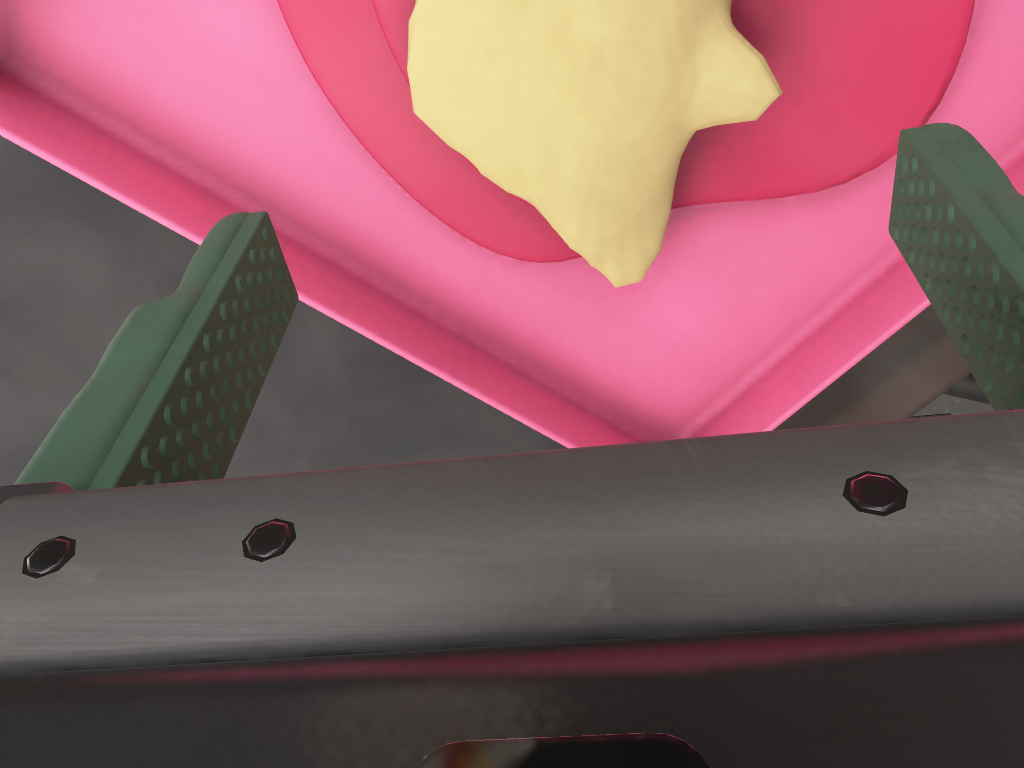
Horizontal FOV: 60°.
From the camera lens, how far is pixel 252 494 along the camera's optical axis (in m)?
0.08

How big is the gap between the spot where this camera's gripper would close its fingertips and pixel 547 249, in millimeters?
110

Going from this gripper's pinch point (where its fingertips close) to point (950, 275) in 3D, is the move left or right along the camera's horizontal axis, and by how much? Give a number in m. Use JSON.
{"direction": "right", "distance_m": 0.054}

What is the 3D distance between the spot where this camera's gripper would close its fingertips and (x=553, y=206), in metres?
0.07

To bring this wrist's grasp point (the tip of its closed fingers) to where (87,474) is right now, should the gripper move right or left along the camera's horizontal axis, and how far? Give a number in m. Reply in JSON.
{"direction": "left", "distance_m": 0.063}

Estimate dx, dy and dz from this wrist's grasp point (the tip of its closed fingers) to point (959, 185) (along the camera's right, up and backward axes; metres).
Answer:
(0.054, -0.001, 0.031)

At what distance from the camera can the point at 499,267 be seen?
281 mm

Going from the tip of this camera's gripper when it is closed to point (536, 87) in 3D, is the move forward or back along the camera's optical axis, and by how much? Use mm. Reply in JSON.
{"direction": "forward", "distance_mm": 51}

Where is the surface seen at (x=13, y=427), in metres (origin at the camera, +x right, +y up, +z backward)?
(-0.195, -0.017, -0.344)

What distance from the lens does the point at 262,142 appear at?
0.26 m

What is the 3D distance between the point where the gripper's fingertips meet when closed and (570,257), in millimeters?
112

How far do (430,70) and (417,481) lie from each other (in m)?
0.16

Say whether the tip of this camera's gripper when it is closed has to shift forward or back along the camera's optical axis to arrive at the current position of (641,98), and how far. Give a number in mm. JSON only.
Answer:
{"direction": "forward", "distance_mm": 47}

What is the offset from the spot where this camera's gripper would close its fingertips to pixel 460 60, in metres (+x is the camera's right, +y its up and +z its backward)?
(-0.024, 0.048, -0.051)

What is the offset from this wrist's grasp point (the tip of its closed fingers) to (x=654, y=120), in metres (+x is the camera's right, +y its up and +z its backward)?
(0.023, 0.034, -0.052)

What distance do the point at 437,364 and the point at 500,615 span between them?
21.4 centimetres

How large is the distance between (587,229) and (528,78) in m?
0.04

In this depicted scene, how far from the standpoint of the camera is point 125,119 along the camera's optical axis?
0.25 m

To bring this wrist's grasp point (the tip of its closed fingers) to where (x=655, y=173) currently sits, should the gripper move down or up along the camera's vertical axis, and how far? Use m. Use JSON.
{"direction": "up", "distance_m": 0.024}

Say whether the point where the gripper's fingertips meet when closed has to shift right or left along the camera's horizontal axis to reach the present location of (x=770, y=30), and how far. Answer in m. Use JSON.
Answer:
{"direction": "right", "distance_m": 0.054}
